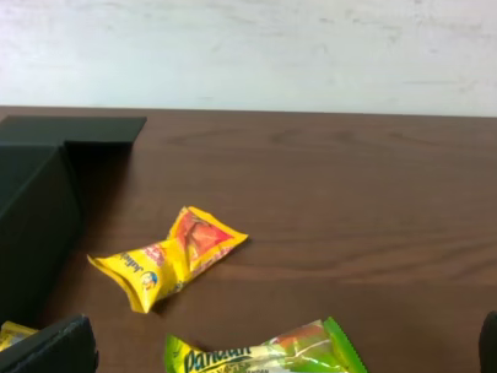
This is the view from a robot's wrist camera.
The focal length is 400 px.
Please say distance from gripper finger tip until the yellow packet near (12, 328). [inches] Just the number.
9.3

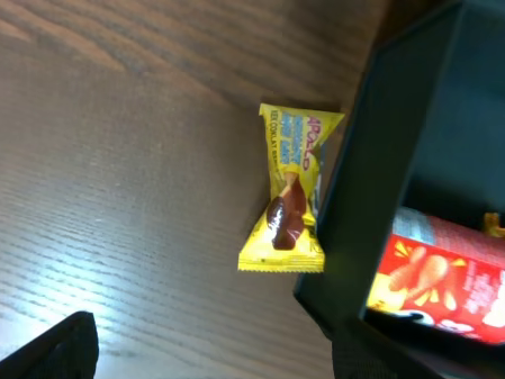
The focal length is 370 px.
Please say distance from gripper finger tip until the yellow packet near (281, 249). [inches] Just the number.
5.5

